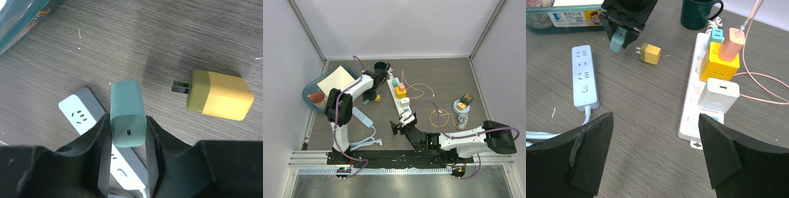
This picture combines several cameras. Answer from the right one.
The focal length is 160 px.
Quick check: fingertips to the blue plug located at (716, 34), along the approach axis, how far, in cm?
26.3 centimetres from the fingertips.
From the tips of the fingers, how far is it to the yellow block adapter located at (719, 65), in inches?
About 8.1 inches.
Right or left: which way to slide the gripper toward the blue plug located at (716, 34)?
I'd say right.
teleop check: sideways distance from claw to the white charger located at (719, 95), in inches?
Looks like 4.1 inches to the right.
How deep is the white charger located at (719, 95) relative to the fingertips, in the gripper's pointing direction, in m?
Approx. 0.093 metres.
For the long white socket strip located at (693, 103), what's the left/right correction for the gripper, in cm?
7.2 centimetres to the right, roughly.
